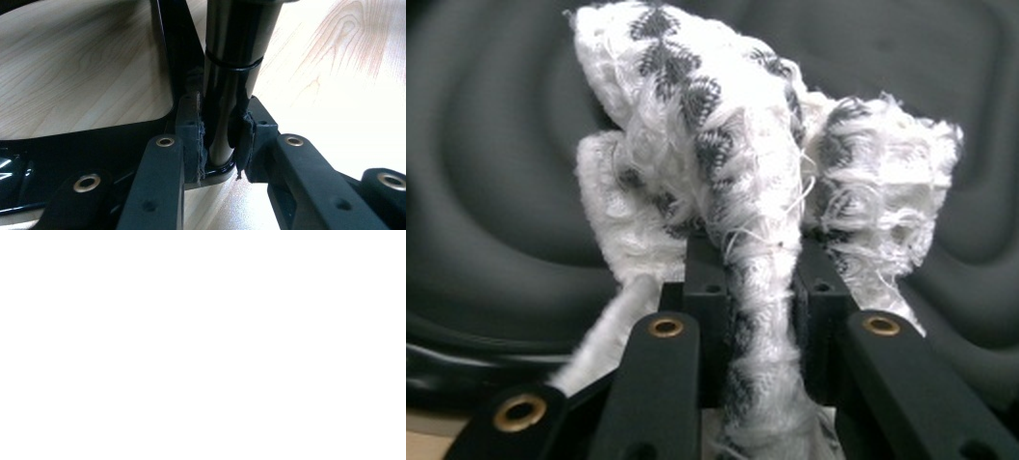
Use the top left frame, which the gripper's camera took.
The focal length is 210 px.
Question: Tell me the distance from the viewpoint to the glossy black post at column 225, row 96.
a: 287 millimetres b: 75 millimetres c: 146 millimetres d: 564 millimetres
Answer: b: 75 millimetres

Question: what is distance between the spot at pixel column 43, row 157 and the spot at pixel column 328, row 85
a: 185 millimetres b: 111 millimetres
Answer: a: 185 millimetres

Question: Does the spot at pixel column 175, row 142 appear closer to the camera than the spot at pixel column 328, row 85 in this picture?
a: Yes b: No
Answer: a: Yes

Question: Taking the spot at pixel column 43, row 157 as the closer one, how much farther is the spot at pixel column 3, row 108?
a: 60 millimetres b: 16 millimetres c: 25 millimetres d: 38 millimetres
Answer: d: 38 millimetres

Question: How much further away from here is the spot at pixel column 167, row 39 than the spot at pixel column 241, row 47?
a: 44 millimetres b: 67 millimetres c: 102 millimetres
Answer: c: 102 millimetres

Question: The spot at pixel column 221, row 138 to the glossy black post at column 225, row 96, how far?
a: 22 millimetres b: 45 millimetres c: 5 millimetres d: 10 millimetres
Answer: a: 22 millimetres

